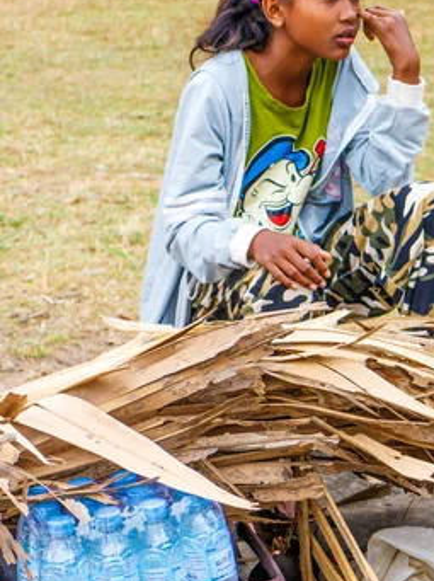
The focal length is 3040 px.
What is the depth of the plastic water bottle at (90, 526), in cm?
474.2
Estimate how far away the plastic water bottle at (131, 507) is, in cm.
478.4
